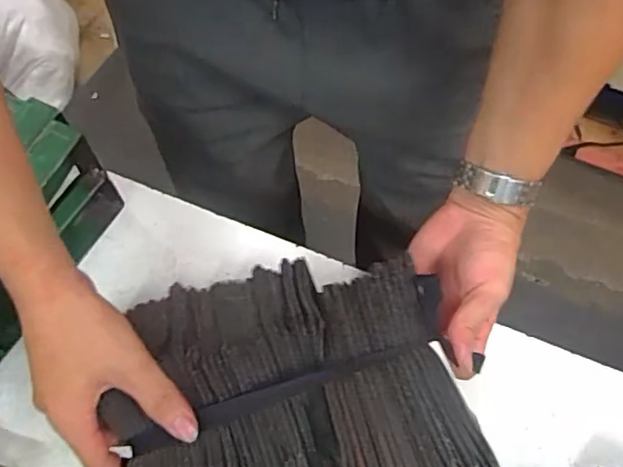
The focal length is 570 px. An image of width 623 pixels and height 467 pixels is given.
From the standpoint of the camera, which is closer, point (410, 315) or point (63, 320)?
point (63, 320)

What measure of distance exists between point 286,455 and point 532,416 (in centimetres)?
22.2

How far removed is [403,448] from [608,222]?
45.70 inches

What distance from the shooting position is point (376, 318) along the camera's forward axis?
386 mm

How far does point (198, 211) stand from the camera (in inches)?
22.17

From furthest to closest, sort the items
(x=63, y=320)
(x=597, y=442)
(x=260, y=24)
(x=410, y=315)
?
(x=260, y=24) → (x=597, y=442) → (x=410, y=315) → (x=63, y=320)

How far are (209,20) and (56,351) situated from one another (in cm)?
30.4

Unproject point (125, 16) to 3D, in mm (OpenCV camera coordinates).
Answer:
(-166, -188, 533)

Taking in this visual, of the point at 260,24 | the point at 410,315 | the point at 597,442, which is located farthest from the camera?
the point at 260,24

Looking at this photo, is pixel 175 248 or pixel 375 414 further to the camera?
pixel 175 248

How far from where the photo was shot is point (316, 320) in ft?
1.303

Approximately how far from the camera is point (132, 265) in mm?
535

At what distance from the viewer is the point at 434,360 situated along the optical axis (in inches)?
14.45

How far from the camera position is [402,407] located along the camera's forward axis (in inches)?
13.95

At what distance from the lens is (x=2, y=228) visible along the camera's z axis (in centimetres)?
34.1

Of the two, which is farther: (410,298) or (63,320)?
(410,298)

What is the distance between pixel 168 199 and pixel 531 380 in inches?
14.79

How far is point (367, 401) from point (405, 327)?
0.181 feet

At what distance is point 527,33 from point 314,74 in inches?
7.58

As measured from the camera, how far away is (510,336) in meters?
0.493

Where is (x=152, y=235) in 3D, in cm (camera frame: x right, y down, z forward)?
(-15.4, 0.5, 55.4)

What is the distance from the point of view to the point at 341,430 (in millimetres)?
359

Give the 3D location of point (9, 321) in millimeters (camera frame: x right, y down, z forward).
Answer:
(-294, 88, 543)
